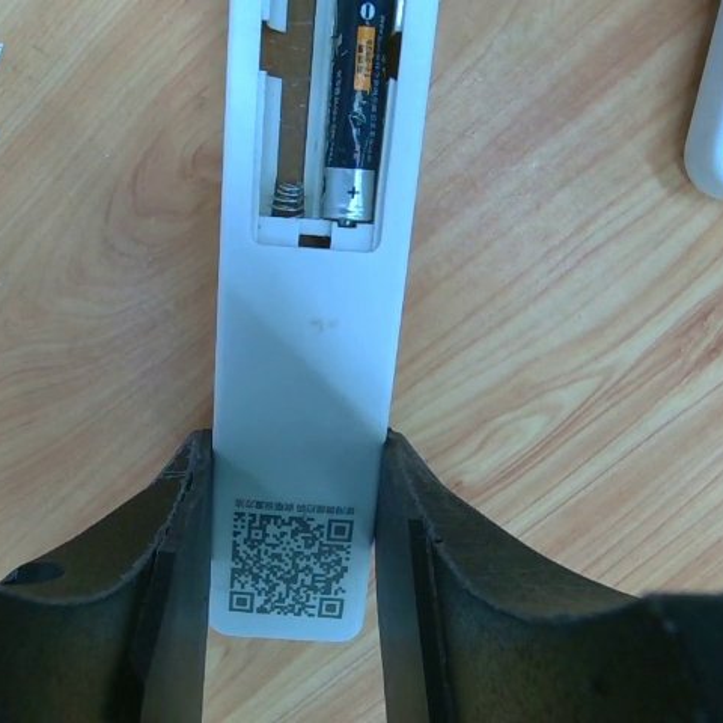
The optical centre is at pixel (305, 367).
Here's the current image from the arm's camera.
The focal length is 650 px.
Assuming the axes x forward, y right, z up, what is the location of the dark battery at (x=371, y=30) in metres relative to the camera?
[0.109, 0.011, 0.057]

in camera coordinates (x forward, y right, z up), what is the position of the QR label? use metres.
[0.136, -0.003, -0.038]

